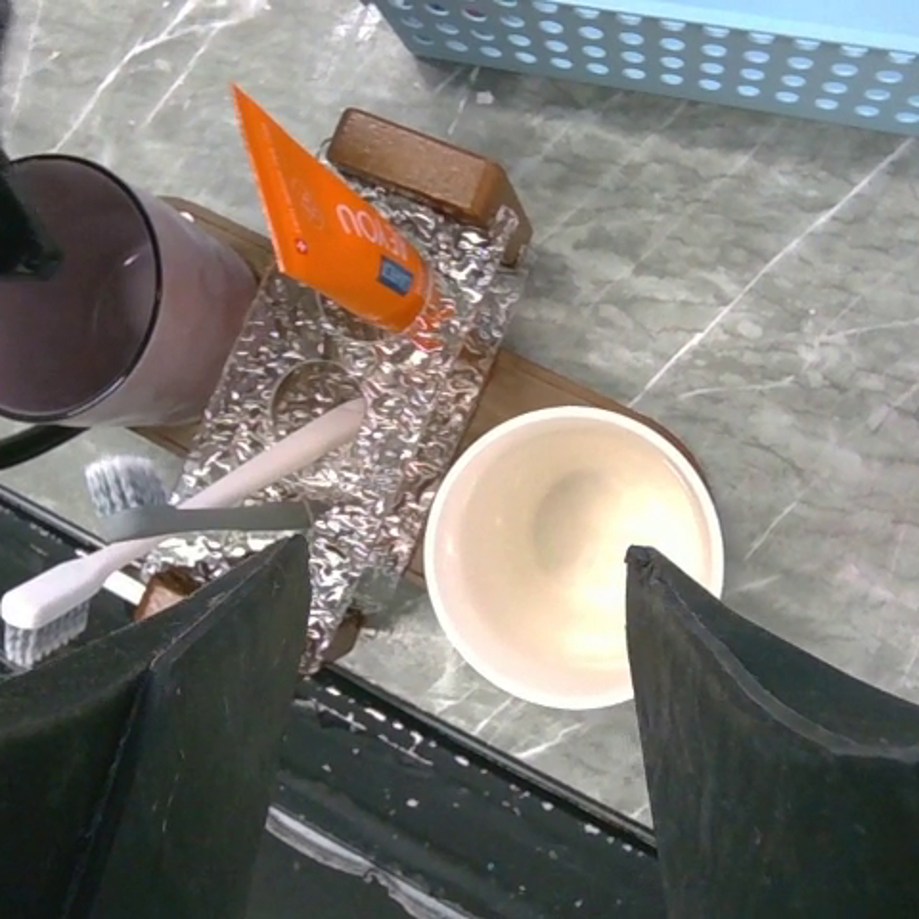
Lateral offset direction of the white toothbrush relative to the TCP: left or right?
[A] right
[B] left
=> B
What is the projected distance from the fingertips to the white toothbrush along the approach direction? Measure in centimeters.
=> 0.5 centimetres
